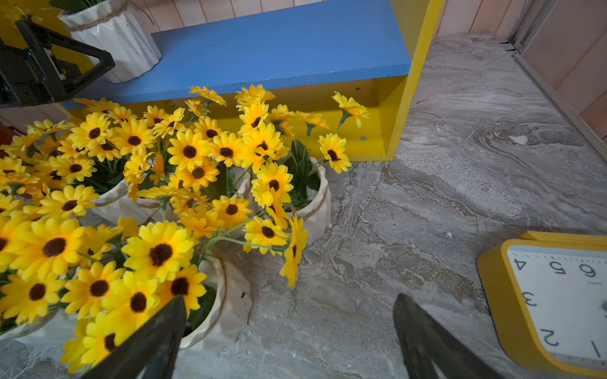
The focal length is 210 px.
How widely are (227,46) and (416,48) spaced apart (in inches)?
10.40

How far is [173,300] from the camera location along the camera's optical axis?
87mm

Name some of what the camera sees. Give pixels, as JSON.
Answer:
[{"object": "yellow clock", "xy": [558, 296]}]

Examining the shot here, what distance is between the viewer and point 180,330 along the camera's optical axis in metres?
0.090

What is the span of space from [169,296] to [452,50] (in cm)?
63.9

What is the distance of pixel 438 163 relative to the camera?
31.7 centimetres

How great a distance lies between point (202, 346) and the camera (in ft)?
0.624

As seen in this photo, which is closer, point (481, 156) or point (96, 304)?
point (96, 304)

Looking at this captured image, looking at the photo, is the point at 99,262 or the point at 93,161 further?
the point at 93,161

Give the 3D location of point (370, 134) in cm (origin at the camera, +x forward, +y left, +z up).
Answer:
(35.5, -13.2, 8.3)

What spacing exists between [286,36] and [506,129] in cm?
36.3

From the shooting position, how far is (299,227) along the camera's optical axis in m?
0.138

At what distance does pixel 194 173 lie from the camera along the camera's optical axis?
8.45 inches

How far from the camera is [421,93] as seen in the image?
406 mm

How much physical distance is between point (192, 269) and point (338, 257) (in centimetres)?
17.5

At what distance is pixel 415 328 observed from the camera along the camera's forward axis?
0.260ft

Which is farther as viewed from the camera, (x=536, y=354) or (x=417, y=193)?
(x=417, y=193)

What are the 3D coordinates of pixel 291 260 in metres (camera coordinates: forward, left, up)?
(0.129, 0.000, -0.042)
